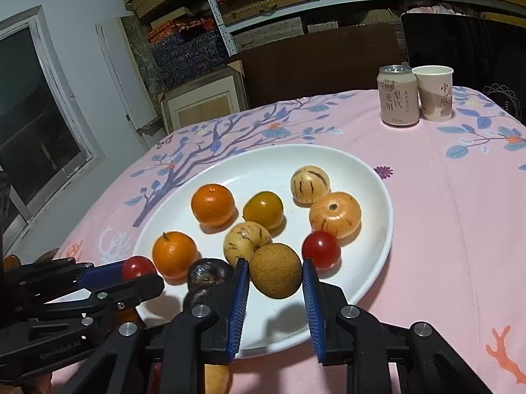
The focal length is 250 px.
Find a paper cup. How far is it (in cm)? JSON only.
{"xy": [434, 79], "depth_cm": 27.5}
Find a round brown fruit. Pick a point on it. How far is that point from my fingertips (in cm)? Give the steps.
Where the fingertips would meet: pixel (278, 271), depth ≈ 12.9 cm
Round brown fruit: pixel (275, 265), depth ≈ 11.2 cm
Ahead = object depth − fingertip depth = 11.2 − 12.9 = -1.7 cm
Right of the fingertips ≈ -0.2 cm
Down from the fingertips ≈ -0.8 cm
Distance = √(ahead² + right² + down²) = √((-1.7)² + (-0.2)² + (-0.8)²) = 1.9 cm
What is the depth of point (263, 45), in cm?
110.1
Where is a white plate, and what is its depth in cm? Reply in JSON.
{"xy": [275, 324], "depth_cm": 16.1}
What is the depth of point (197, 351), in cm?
6.2
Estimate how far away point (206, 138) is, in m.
0.538
